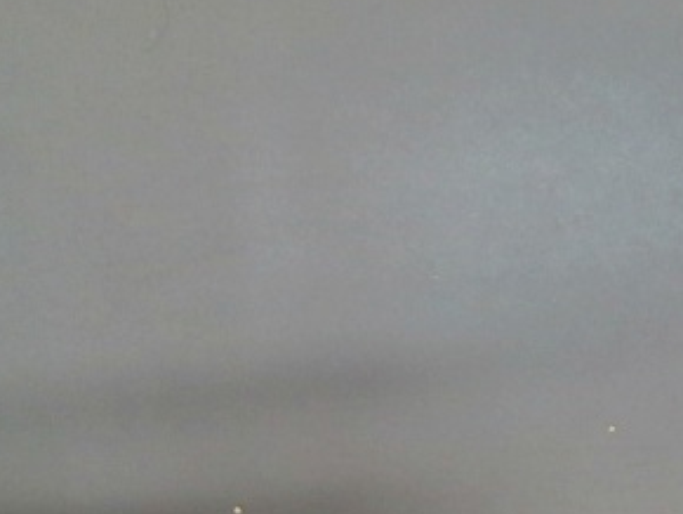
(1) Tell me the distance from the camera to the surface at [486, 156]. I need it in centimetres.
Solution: About 56 cm
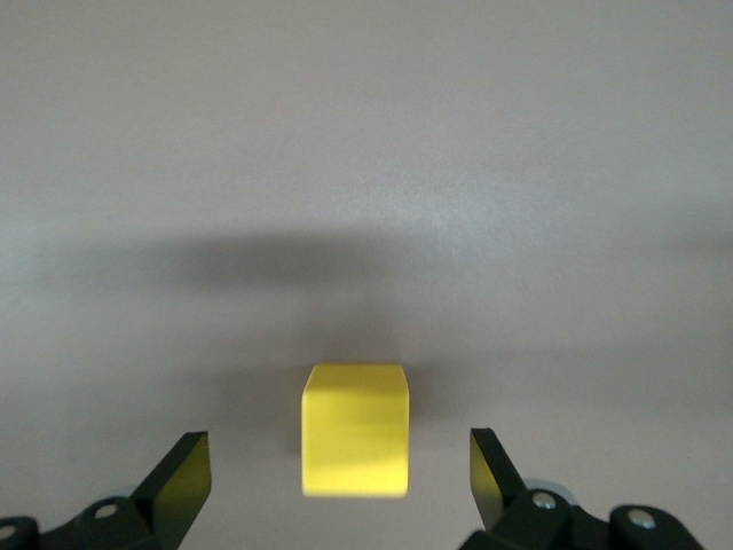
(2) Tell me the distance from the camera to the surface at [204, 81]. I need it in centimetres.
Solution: About 22 cm
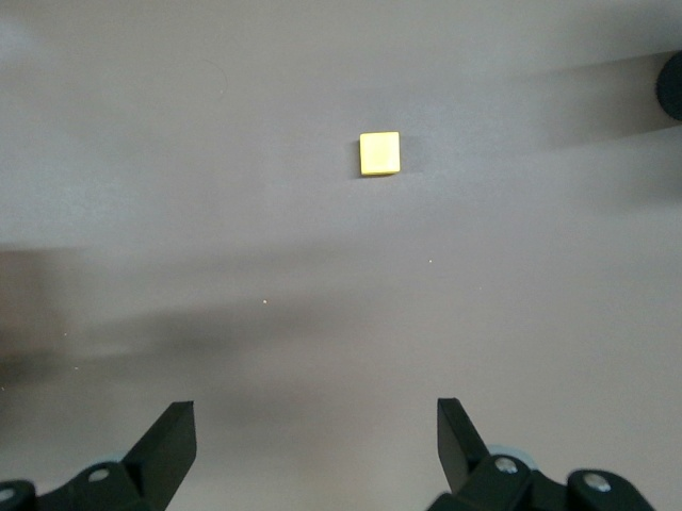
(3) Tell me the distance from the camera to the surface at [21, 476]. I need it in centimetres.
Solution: About 65 cm
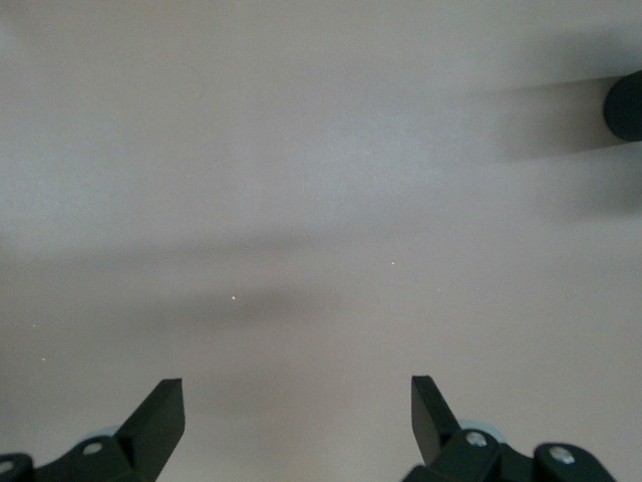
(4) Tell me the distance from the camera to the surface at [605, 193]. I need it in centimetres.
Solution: About 56 cm
